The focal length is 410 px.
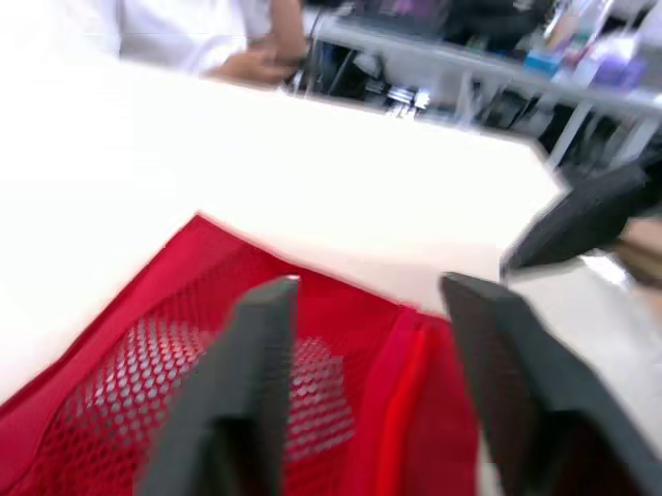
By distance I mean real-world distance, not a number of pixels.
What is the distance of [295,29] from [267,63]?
0.17m

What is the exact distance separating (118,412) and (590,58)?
1.37m

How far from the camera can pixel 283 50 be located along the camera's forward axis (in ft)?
3.03

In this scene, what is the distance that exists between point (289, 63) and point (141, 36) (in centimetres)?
36.2

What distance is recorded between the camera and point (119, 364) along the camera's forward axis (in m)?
0.16

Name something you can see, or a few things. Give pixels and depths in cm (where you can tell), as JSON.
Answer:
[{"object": "red mesh panel", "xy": [155, 372]}, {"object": "white shirt", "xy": [196, 41], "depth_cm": 72.9}]

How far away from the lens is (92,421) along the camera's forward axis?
0.458ft

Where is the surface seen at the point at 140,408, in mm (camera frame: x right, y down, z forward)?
(-69, 57, 145)

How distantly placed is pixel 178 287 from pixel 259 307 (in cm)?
13.9

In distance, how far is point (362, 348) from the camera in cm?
18.8

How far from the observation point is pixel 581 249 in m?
0.14

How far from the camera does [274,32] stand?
2.968 ft

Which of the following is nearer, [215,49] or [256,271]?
[256,271]

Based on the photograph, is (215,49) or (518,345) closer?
(518,345)

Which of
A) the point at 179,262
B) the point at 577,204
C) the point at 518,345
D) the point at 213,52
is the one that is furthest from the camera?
the point at 213,52

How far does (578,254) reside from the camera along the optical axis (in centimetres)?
14.6

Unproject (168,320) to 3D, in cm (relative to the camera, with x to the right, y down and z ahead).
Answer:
(-7.3, 3.2, 18.1)

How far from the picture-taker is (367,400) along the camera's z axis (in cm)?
16.8
